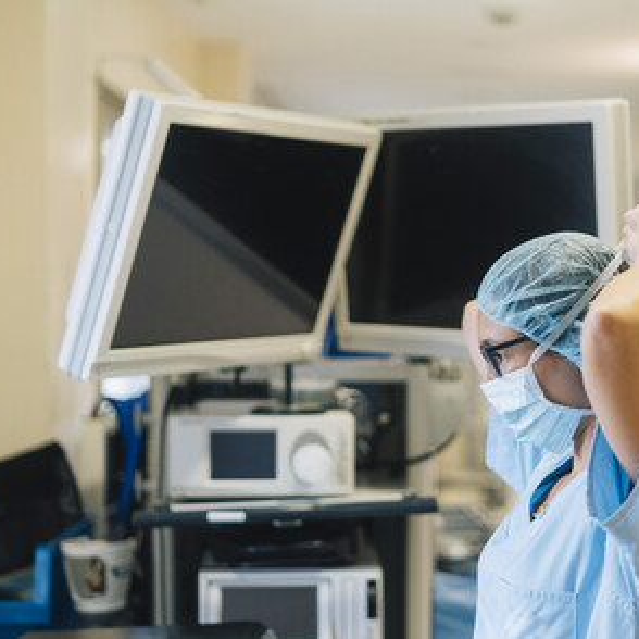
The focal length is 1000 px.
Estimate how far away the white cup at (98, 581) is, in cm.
190.0
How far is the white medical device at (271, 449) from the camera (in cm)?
180.7
